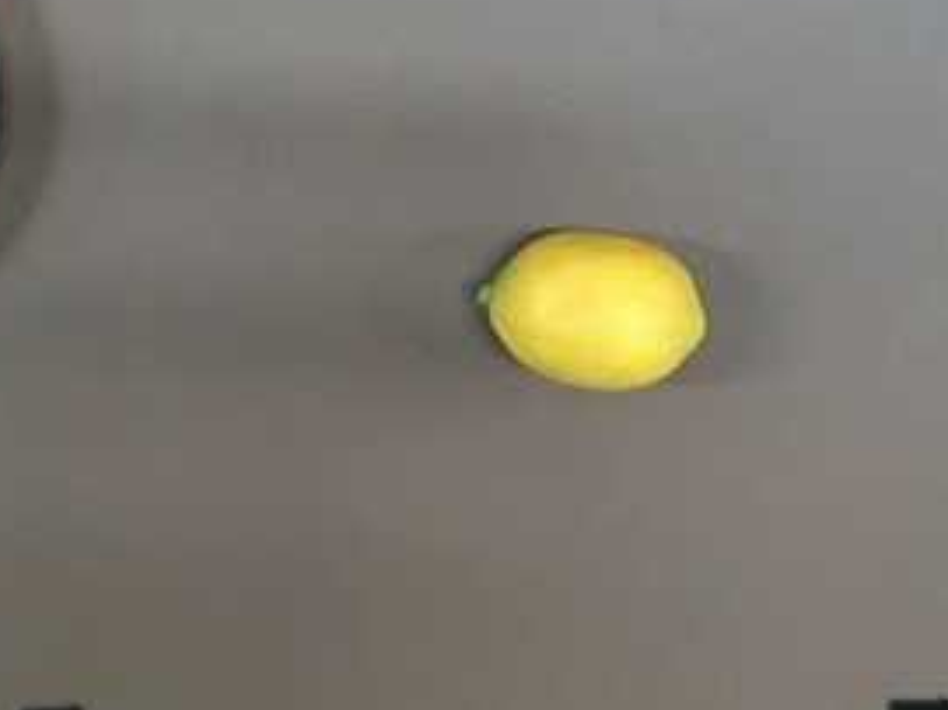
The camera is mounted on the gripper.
The breadth of the lemon @ (592, 309) is about six centimetres.
The estimate for the length of the lemon @ (592, 309) is nine centimetres.
